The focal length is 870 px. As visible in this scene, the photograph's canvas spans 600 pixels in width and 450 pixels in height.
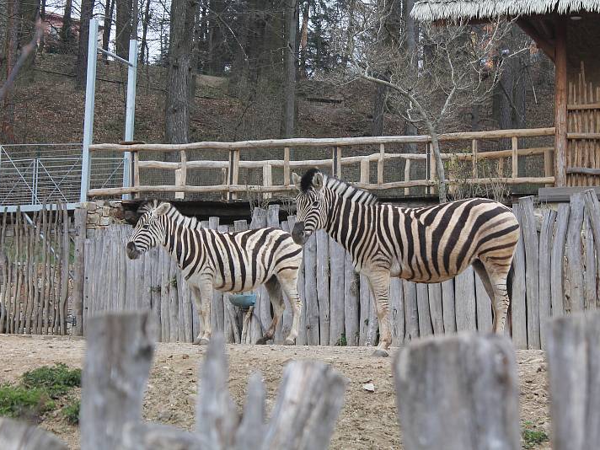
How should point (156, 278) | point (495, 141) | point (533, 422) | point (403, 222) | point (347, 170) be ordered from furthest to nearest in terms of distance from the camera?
point (495, 141) → point (347, 170) → point (156, 278) → point (403, 222) → point (533, 422)

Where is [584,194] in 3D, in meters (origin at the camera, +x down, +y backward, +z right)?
(-0.33, -9.42, 3.08)

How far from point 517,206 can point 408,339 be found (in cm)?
212

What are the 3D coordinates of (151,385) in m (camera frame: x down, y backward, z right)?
(1.36, -7.38, -1.26)

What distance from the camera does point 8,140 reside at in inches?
1148

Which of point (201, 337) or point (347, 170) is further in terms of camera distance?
point (347, 170)

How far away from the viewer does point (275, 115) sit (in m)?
34.4

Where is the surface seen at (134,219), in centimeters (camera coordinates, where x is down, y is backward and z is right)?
(-10, -1622, -307)

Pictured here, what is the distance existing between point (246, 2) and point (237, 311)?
2564 centimetres

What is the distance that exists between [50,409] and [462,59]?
52.9 feet

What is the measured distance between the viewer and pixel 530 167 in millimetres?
21467

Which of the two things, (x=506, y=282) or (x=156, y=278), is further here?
(x=156, y=278)

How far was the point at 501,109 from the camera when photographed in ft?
100

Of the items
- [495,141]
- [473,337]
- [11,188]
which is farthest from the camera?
[495,141]

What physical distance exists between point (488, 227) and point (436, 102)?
20.4 m

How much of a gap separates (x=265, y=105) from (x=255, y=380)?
32241 millimetres

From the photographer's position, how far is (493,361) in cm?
196

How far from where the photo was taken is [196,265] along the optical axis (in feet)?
33.7

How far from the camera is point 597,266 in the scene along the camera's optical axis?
939 cm

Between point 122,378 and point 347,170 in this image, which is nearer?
point 122,378

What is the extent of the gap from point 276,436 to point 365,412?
15.4 feet

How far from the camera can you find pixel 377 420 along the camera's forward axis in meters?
6.67

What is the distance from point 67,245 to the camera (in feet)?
44.0
